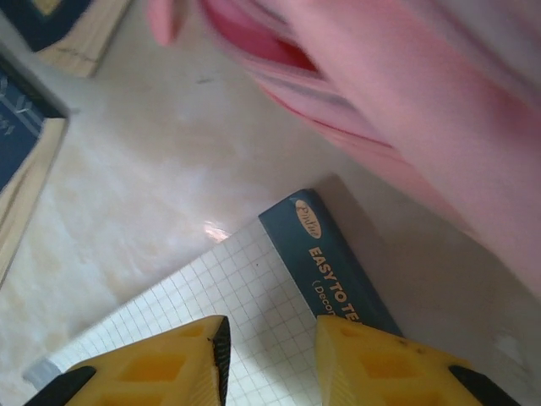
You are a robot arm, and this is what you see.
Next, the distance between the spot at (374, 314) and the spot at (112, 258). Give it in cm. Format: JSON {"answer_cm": 11.0}
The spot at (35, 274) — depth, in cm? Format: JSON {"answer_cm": 16.7}
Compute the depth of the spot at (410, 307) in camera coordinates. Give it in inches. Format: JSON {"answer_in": 3.8}
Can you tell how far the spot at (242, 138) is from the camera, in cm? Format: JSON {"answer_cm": 11.4}
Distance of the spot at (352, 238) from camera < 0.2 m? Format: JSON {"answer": true}
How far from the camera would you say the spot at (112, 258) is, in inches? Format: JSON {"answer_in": 5.7}
